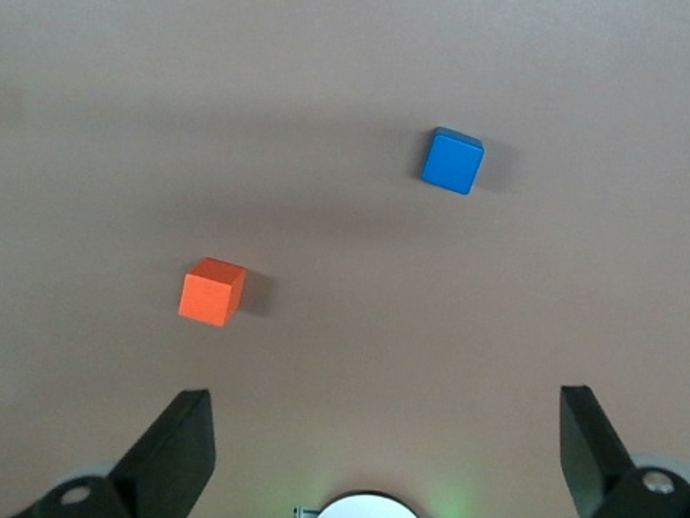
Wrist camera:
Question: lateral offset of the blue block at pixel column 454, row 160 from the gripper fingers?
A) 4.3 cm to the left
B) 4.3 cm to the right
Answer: B)

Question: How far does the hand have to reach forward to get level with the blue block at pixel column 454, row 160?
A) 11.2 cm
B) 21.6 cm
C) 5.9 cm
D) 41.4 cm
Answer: D)

